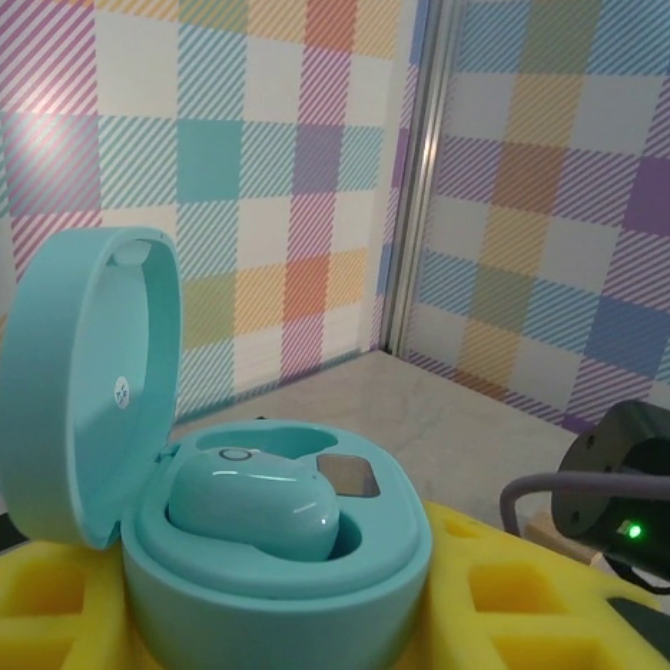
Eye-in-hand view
How long is the earbud please in centimetres? Digits only.
2.0
depth of the earbud
Measure in centimetres. Digits only.
6.2
